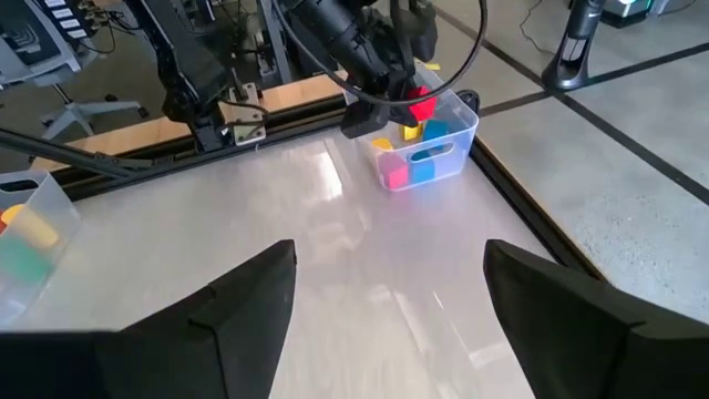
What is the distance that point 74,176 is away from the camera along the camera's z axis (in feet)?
1.887

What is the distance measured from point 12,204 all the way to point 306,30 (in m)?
0.495

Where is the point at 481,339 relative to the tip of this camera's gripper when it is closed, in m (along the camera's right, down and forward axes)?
(0.114, 0.119, 0.236)

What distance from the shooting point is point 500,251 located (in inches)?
3.81

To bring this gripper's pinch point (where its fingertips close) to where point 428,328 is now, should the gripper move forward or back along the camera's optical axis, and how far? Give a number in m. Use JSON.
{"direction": "forward", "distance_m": 0.250}

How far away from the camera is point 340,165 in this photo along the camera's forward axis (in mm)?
547

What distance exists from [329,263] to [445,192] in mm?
183

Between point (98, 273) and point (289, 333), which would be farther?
point (98, 273)

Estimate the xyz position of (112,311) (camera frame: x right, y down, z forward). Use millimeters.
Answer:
(-285, 136, 420)

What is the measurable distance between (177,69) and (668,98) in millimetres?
2353

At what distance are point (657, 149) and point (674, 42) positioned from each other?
1.110 meters

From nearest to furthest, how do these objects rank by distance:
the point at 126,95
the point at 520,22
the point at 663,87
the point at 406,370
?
the point at 406,370 → the point at 663,87 → the point at 126,95 → the point at 520,22

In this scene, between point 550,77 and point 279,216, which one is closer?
point 279,216

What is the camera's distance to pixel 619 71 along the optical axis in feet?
6.835

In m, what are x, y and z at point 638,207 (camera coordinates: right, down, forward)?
(1.145, 0.041, 1.419)

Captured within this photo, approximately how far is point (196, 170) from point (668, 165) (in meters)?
1.901

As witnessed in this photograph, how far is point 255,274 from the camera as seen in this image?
0.079 m

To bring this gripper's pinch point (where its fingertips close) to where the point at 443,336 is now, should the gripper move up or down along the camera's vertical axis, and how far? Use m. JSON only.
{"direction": "down", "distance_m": 0.119}

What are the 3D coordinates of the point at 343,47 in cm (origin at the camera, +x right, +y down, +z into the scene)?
(-1.0, -15.9, 37.6)

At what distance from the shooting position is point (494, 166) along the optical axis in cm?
48.5

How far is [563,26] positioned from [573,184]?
165.3 centimetres

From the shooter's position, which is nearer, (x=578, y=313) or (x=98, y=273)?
(x=578, y=313)

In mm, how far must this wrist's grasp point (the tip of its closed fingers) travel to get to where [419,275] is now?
307

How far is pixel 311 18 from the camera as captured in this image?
0.356 m

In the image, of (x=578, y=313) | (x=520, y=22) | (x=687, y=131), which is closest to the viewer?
(x=578, y=313)

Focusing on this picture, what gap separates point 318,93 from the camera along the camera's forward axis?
0.683m

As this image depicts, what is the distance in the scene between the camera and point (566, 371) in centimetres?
7.1
